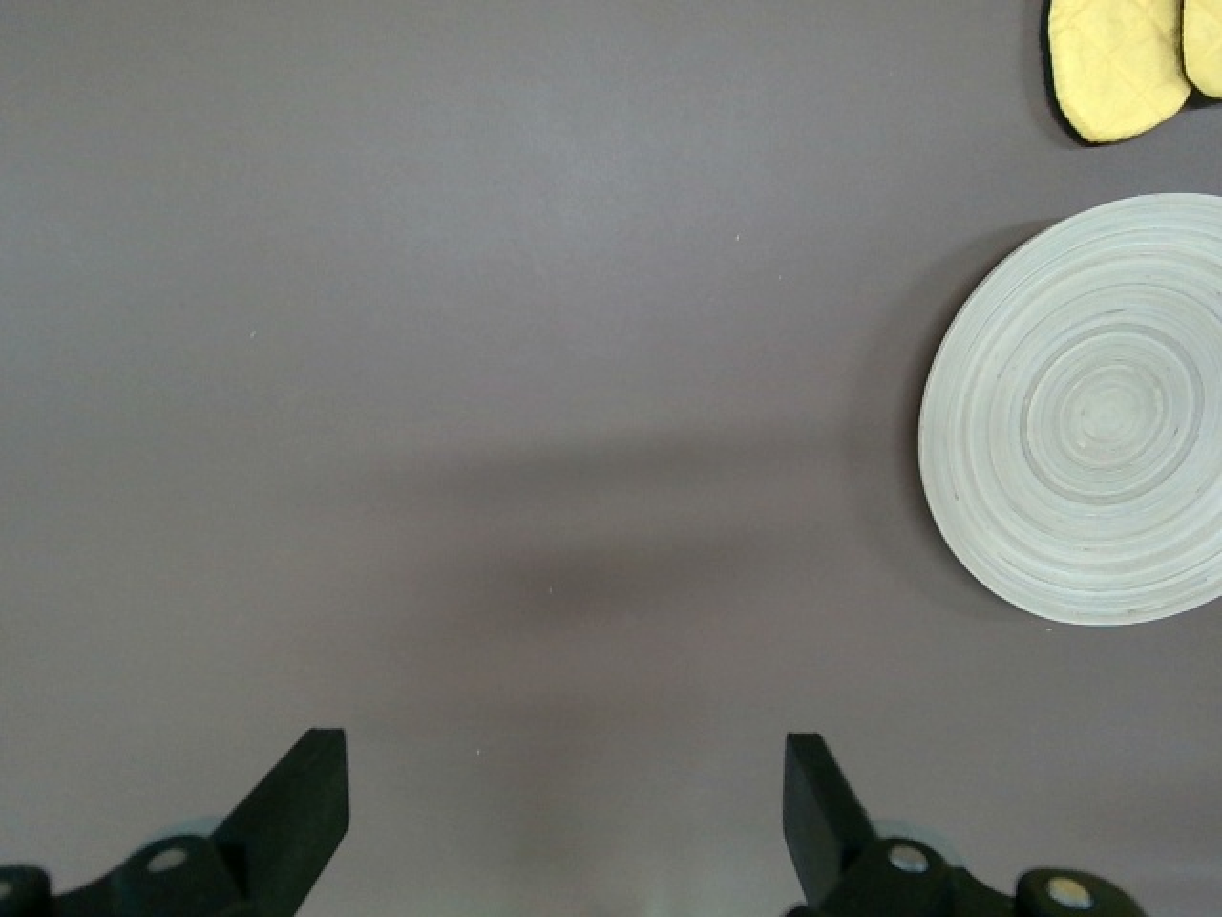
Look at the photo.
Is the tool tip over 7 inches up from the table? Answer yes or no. yes
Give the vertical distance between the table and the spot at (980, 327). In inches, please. 0.9
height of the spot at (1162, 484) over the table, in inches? 0.6
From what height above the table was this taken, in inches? 20.7
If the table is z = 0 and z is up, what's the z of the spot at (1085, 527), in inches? 0.7
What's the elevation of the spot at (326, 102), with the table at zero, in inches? 0.0
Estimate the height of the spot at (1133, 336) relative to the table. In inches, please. 0.7
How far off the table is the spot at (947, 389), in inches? 0.9
